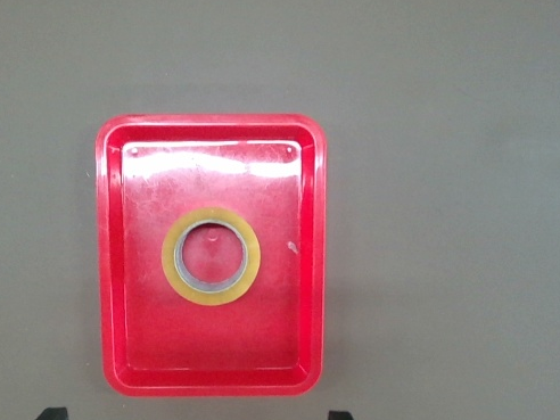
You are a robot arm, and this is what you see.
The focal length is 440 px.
**Question:** Compare the tape and the red tray near 212,199. Which is longer in real life?
**Answer:** red tray

**Question:** Relative to the red tray near 212,199, is the tape up or down in the image?
**Answer:** down

